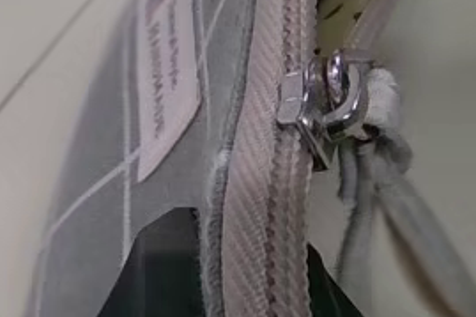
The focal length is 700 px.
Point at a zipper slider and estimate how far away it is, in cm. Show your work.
Location: (324, 98)
Opposite edges: (319, 169), (325, 59)
Apparent span = sqrt((325 - 319)^2 + (169 - 59)^2) = 110 px
True span: about 1.3 cm
Distance from the camera = focal length * true span / apparent span = 700 * 1.3 / 110 = 8.3 cm
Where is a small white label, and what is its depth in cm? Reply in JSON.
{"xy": [167, 78], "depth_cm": 12.1}
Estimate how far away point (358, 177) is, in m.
0.08
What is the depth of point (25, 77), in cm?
27.2
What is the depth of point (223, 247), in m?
0.07
